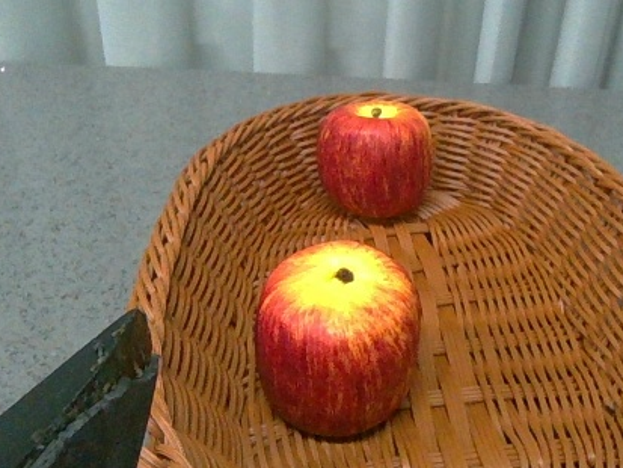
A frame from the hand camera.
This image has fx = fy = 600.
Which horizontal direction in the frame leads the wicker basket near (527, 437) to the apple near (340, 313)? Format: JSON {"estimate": "left"}
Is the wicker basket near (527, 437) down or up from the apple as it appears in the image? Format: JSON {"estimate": "down"}
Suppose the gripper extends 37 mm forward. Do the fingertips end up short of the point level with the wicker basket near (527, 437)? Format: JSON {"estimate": true}
